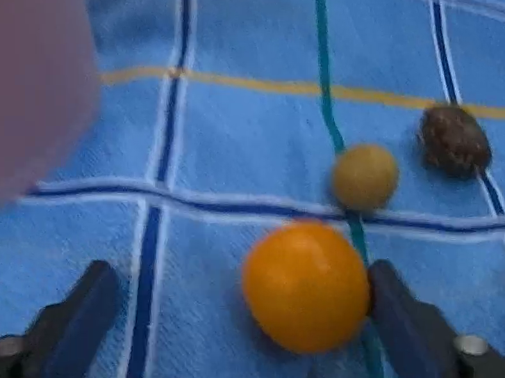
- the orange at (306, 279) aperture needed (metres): 0.035
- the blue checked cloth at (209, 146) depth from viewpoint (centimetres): 16.7
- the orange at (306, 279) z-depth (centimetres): 10.1
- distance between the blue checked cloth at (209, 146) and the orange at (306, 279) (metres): 0.082
